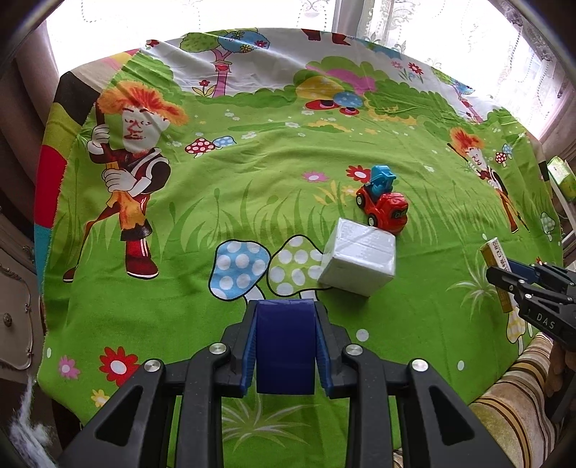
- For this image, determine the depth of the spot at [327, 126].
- The camera sees the spot at [327, 126] at a depth of 28.2 cm.
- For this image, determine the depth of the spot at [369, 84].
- The camera sees the spot at [369, 84] at a depth of 32.2 cm.
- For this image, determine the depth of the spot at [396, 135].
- The camera sees the spot at [396, 135] at a depth of 29.2 cm.
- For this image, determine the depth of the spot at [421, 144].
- The camera sees the spot at [421, 144] at a depth of 28.7 cm.
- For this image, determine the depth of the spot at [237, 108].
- The camera sees the spot at [237, 108] at a depth of 27.5 cm.
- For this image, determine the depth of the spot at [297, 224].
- The camera sees the spot at [297, 224] at a depth of 18.6 cm.
